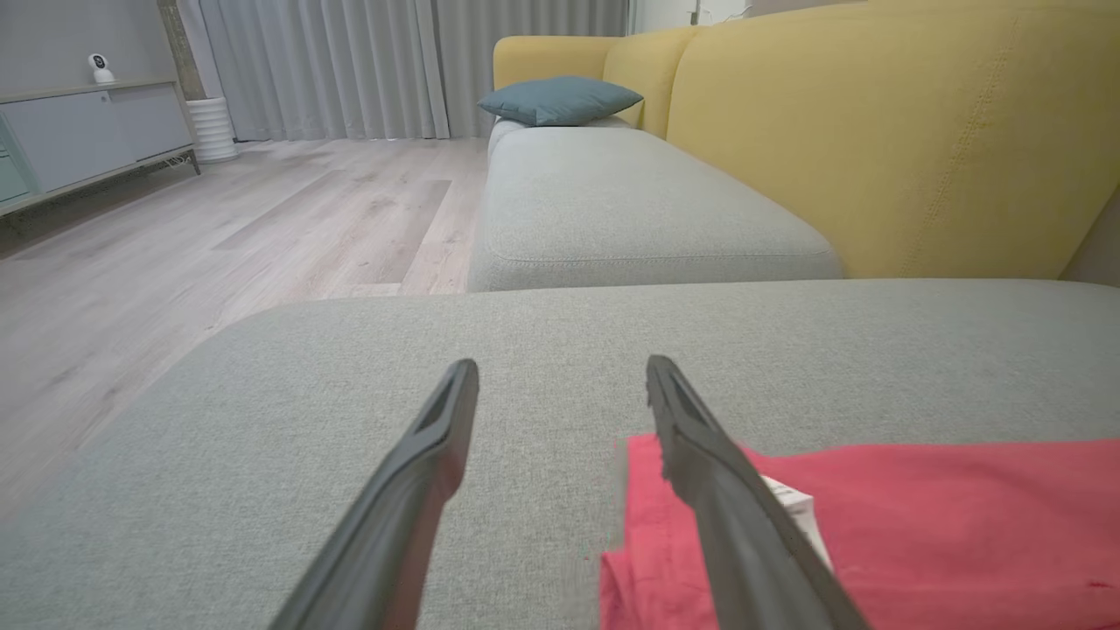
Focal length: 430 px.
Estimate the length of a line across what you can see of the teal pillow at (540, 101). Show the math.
True span: about 63.1 cm
Opposite edges: (480, 101), (639, 101)
Span in the image = 639 - 480 = 159 px
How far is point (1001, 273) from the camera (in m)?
0.58
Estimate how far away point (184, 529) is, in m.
0.20
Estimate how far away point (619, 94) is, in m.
1.63
